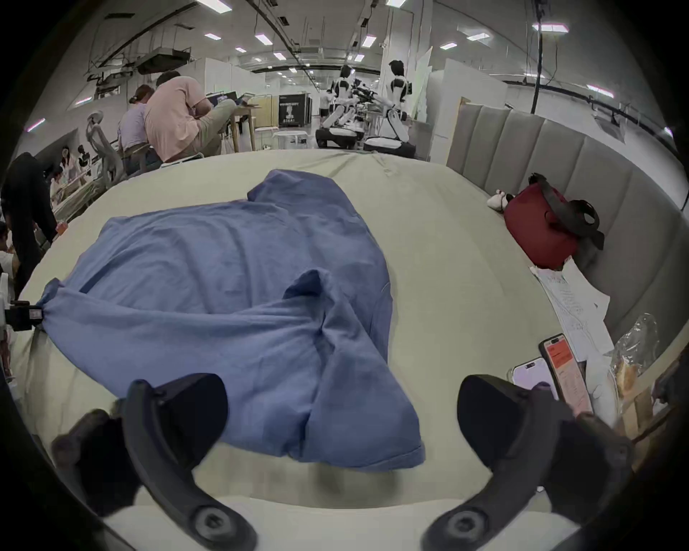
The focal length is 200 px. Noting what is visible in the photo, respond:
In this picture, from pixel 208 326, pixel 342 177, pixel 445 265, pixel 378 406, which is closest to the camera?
pixel 378 406

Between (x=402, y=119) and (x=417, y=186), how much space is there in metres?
2.522

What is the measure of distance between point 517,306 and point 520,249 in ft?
0.690

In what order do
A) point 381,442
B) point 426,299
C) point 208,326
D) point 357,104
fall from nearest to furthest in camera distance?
1. point 381,442
2. point 208,326
3. point 426,299
4. point 357,104

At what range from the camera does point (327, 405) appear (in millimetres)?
132

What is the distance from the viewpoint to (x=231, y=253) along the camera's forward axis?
0.242 m

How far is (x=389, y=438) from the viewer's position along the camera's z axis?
0.377 ft

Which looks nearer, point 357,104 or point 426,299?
point 426,299

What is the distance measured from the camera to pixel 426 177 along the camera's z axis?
0.590 metres

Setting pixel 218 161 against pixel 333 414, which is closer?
pixel 333 414

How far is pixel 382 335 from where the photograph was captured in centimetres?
18.4

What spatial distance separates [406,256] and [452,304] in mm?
91

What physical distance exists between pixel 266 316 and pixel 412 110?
3381 millimetres

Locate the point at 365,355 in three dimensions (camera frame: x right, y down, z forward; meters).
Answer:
(0.018, 0.065, 0.158)

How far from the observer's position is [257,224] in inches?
11.59

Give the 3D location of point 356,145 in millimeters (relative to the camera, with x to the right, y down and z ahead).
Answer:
(214, -2230, 3043)

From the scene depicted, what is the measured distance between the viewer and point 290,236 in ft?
0.912

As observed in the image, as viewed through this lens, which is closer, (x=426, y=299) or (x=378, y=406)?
(x=378, y=406)

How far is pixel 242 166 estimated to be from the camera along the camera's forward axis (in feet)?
1.776

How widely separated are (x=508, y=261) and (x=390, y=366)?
0.313 meters

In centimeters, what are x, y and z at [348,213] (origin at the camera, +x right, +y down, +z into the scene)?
(0.7, -10.2, 32.6)

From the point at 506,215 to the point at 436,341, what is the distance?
0.452m

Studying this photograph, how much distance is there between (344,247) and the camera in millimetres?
270
